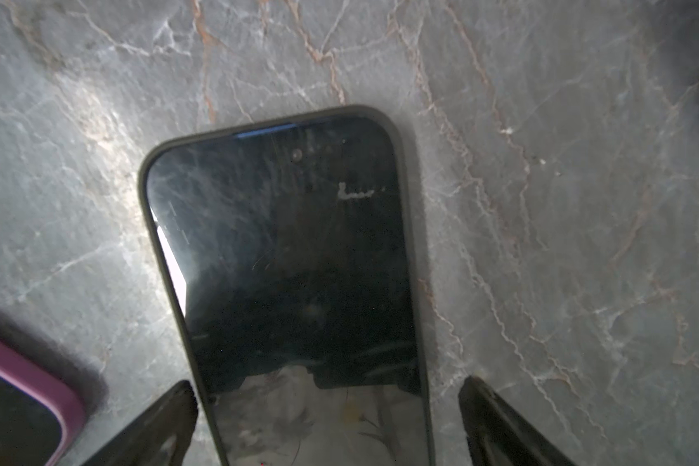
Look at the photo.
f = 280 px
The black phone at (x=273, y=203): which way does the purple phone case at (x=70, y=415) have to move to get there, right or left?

Right.

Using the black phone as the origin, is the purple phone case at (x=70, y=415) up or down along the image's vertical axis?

Down.

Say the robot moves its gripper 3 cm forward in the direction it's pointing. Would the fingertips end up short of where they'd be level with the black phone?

No.

